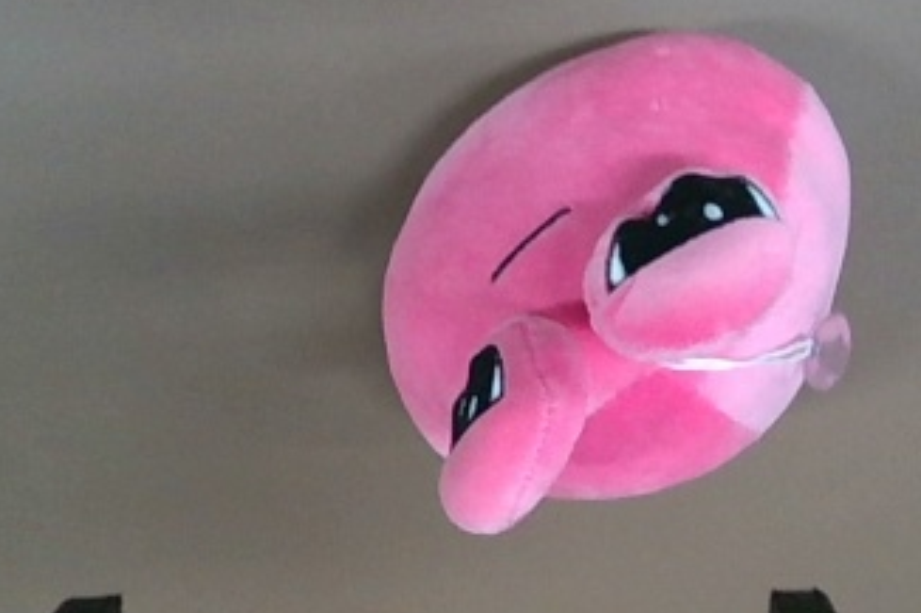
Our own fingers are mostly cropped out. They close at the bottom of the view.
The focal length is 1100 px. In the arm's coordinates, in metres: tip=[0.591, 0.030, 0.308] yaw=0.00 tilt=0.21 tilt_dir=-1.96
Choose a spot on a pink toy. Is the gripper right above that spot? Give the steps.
Pink toy: at (617, 255)
Spot straight below the gripper: (531, 200)
Gap right in the picture ≈ 0.027 m
Gap up in the picture ≈ 0.004 m
Picture right, in the arm's axes = (cos(yaw), sin(yaw)) = (cos(0.00), sin(0.00)) = (1.000, 0.000)
Picture up, in the arm's axes = (-sin(yaw), cos(yaw)) = (0.000, 1.000)
Move = gap right * picture right + gap up * picture up = 0.027 * (1.000, 0.000) + 0.004 * (0.000, 1.000) = (0.027, 0.004) m
Goal = tip + move = (0.591, 0.030) + (0.027, 0.004) = (0.618, 0.034) m
Distance to move = sqrt(0.027^2 + 0.004^2) = 0.027 m
Lined up (within 0.02 m)? 0.027 >= 0.02, so no
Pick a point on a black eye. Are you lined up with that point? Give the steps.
Black eye: at (487, 382)
Spot straight below the gripper: (531, 200)
Gap right in the picture ≈ -0.008 m
Gap up in the picture ≈ -0.034 m
Picture right, in the arm's axes = (cos(yaw), sin(yaw)) = (cos(0.00), sin(0.00)) = (1.000, 0.000)
Picture up, in the arm's axes = (-sin(yaw), cos(yaw)) = (0.000, 1.000)
Move = gap right * picture right + gap up * picture up = -0.008 * (1.000, 0.000) + (-0.034) * (0.000, 1.000) = (-0.008, -0.034) m
Goal = tip + move = (0.591, 0.030) + (-0.008, -0.034) = (0.583, -0.004) m
Distance to move = sqrt((-0.008)^2 + (-0.034)^2) = 0.035 m
Lined up (within 0.02 m)? 0.035 >= 0.02, so no
